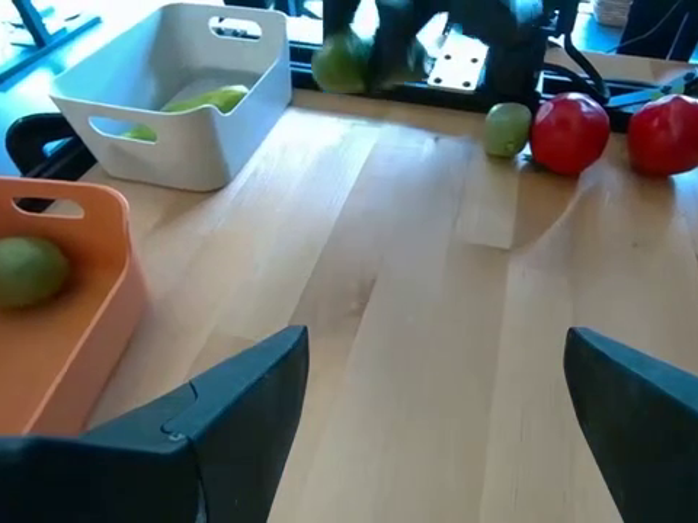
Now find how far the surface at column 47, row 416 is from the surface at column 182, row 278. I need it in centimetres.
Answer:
13.0 centimetres
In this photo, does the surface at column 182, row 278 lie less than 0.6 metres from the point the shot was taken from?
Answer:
yes
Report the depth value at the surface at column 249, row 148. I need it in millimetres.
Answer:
434 millimetres
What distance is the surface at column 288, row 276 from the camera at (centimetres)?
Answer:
34.7 centimetres
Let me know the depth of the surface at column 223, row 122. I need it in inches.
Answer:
14.9 inches
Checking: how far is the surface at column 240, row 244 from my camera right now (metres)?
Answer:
0.371 metres
